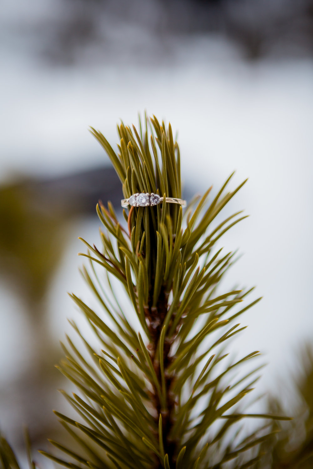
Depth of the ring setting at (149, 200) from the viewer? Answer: 4.2 inches
